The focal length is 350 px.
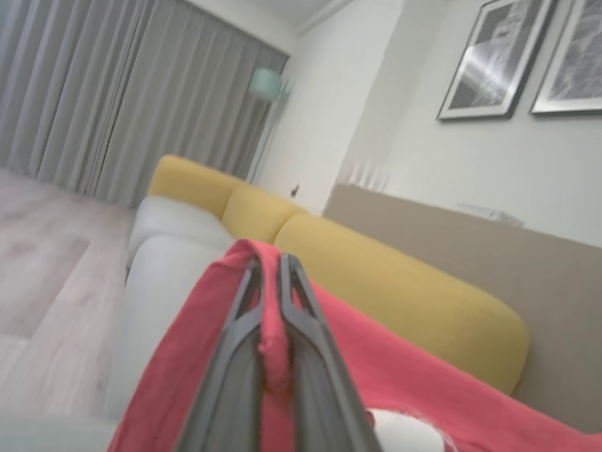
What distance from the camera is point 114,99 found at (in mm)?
3183

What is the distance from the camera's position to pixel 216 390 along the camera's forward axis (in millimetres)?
60

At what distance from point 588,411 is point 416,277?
1.520 ft

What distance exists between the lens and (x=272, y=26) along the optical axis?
3575 millimetres

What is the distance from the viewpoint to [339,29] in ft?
9.14

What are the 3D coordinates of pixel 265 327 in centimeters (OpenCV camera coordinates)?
(-0.8, 2.2, 7.6)

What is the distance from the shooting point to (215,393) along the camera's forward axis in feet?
0.20

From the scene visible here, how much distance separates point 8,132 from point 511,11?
381.7cm

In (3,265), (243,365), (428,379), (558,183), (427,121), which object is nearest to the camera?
(243,365)

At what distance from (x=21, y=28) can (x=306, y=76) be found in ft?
8.21

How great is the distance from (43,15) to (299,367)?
4.00m

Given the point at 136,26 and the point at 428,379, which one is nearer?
the point at 428,379

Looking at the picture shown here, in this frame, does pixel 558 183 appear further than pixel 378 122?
No

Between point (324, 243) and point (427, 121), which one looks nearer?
point (324, 243)

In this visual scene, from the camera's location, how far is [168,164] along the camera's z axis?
2.72m

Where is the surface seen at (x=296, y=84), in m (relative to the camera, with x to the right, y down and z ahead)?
(-0.050, -1.326, 3.297)

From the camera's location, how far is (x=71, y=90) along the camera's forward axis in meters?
3.03

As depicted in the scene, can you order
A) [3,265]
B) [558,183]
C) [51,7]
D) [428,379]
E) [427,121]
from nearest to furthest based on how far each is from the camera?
[428,379]
[558,183]
[3,265]
[427,121]
[51,7]

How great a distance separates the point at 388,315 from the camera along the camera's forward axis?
3.163ft

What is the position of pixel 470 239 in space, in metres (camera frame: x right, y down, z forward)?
(0.555, 0.047, 1.187)

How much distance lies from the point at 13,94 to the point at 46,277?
2434 mm

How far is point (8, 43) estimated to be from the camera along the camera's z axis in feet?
9.06

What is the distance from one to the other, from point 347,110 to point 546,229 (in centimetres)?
136.2
